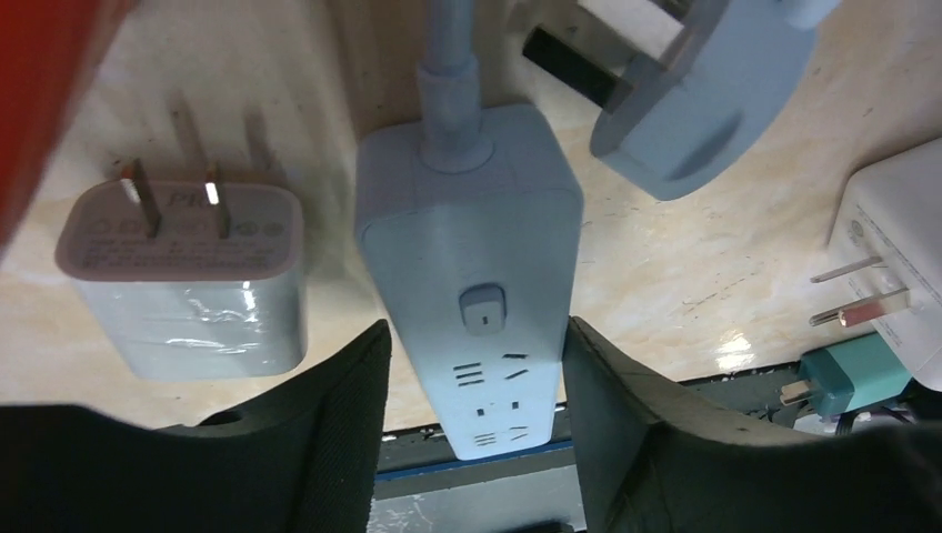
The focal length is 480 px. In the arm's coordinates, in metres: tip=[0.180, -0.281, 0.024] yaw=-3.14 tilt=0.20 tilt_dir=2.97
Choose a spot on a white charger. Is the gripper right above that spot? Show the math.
White charger: at (178, 252)
Spot straight below the gripper: (478, 328)
Offset right in the picture ≈ -0.060 m
Offset up in the picture ≈ 0.058 m
Picture right, in the arm's axes = (cos(yaw), sin(yaw)) = (cos(-3.14), sin(-3.14)) = (-1.000, -0.002)
Picture up, in the arm's axes = (-sin(yaw), cos(yaw)) = (0.002, -1.000)
Move = offset right * picture right + offset up * picture up = -0.060 * (-1.000, -0.002) + 0.058 * (0.002, -1.000) = (0.060, -0.058) m
New position = tip + move = (0.180, -0.281) + (0.060, -0.058) = (0.240, -0.339) m
Length of the move = sqrt(0.060^2 + (-0.058)^2) = 0.083 m
Lined up (within 0.02 m)? 0.083 >= 0.02, so no
